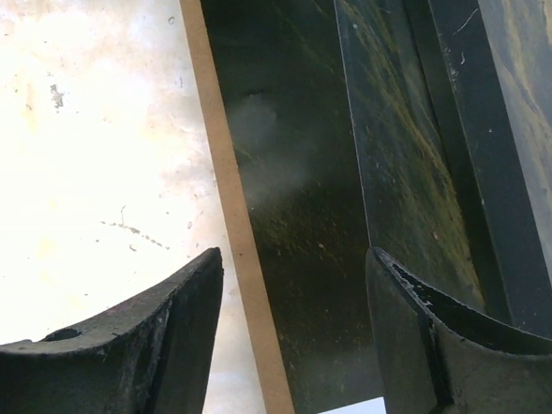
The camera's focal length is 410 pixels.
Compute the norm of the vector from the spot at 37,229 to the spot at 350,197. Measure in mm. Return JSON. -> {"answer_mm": 138}
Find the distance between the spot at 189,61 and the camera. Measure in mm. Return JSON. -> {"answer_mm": 181}
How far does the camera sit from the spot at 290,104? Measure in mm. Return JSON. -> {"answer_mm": 165}
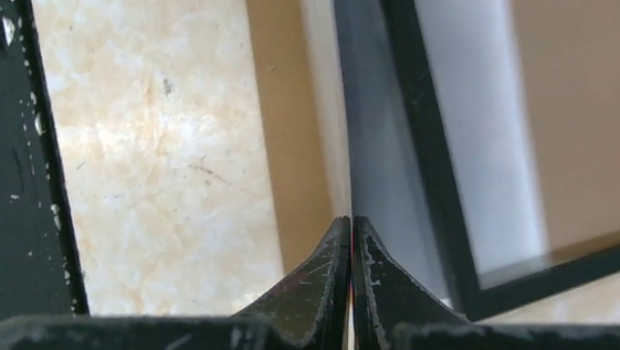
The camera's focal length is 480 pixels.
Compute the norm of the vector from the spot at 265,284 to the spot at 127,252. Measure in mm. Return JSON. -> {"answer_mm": 99}
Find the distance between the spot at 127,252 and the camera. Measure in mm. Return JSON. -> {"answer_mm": 354}
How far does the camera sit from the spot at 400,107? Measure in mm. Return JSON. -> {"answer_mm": 368}
